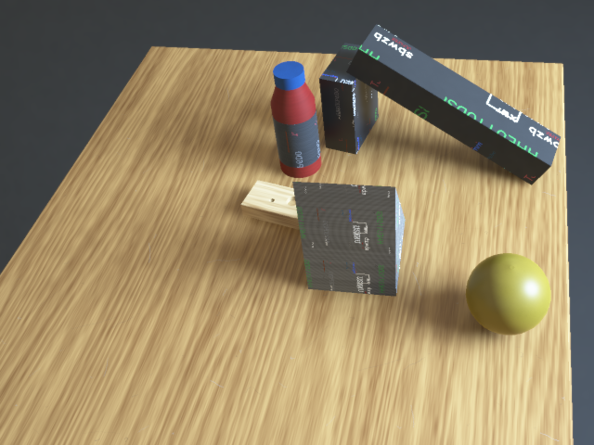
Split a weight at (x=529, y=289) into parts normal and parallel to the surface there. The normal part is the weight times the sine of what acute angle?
Around 52°.
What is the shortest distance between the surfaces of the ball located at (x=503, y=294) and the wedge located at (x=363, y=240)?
Around 6.0 centimeters.
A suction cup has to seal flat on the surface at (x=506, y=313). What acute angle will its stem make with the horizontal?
Around 23°.
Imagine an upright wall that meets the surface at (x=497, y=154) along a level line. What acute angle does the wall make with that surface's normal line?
Around 90°.
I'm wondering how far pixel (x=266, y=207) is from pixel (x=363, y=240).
Around 14.9 centimeters.
